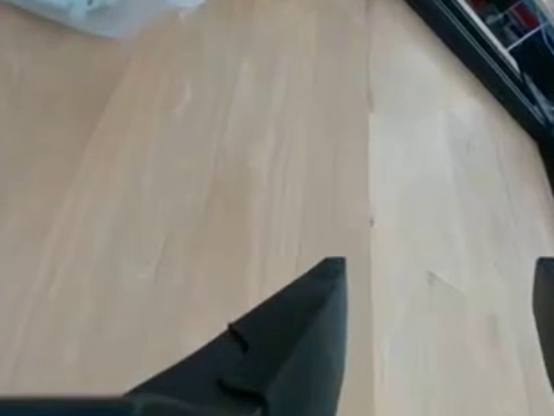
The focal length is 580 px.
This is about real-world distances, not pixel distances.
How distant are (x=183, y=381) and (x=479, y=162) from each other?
17.28 inches

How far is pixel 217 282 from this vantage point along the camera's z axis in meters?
0.212

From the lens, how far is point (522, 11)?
2.207 m

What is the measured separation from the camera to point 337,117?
1.072 ft

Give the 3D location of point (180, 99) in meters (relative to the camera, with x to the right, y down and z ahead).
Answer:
(-0.038, -0.044, 0.243)

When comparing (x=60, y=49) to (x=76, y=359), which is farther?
(x=60, y=49)

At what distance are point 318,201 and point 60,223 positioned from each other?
0.409 ft

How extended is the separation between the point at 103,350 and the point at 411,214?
0.684ft

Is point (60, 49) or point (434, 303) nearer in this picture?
point (60, 49)

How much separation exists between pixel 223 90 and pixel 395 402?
0.156 meters

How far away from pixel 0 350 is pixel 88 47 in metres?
0.113

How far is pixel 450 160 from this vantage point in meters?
0.418

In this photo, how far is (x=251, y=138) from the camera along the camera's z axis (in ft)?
0.867

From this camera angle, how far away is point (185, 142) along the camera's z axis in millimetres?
233

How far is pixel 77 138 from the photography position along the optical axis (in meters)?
0.200

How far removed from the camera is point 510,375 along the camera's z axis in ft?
1.085

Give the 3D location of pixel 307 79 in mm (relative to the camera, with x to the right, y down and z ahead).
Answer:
(18, -72, 323)

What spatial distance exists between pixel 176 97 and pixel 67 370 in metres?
0.117

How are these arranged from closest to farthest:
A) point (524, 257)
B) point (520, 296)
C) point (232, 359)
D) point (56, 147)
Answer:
point (232, 359) → point (56, 147) → point (520, 296) → point (524, 257)

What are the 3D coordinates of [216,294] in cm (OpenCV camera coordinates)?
(-2.0, 3.0, 20.9)

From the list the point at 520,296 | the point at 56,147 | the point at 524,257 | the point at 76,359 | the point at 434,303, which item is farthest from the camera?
the point at 524,257

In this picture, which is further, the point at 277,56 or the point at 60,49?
the point at 277,56

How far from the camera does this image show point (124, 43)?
23.5 centimetres
